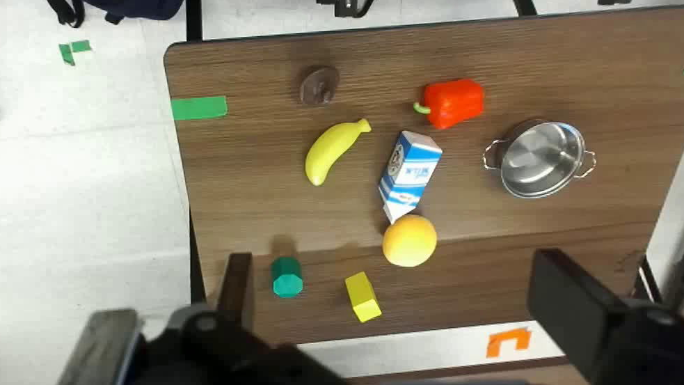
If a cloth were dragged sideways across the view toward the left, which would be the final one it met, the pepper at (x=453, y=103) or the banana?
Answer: the banana
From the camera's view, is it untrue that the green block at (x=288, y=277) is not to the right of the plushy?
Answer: no
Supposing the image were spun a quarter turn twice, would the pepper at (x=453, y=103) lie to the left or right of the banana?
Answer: left
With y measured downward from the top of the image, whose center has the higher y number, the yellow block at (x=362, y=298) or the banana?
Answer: the yellow block
